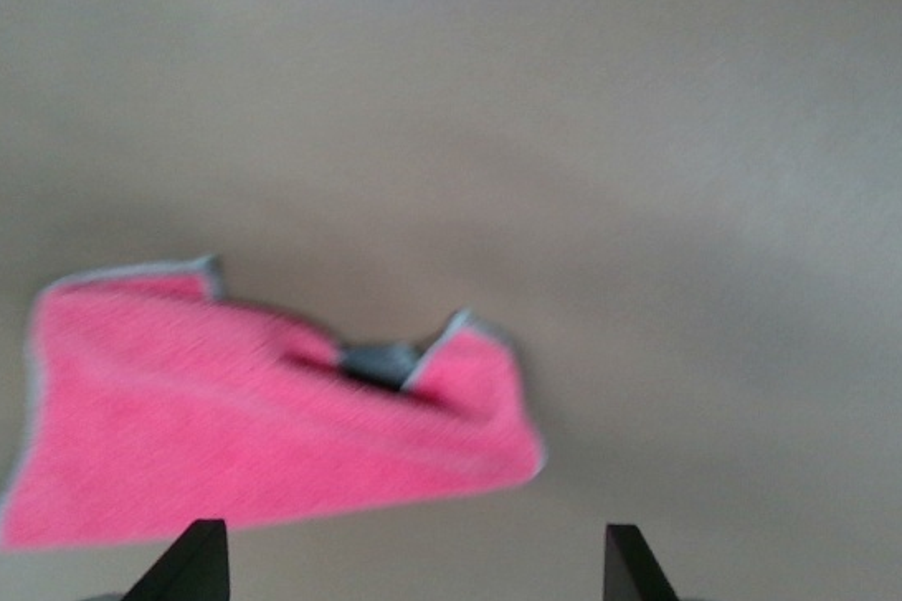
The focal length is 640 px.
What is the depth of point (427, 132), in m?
0.274
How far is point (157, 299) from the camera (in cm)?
28.0
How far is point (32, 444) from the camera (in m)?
0.305
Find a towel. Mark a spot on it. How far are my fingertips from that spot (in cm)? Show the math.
Where the fingertips would meet: pixel (422, 535), depth ~ 16.4 cm
Towel: pixel (187, 403), depth ~ 29.8 cm
Forward = object depth - fingertip depth = 29.8 - 16.4 = 13.4 cm
Right of the fingertips ~ -11.9 cm
Down from the fingertips ~ -1.3 cm
Straight-line distance = sqrt(forward**2 + right**2 + down**2) = sqrt(13.4**2 + (-11.9)**2 + (-1.3)**2) = 18.0 cm
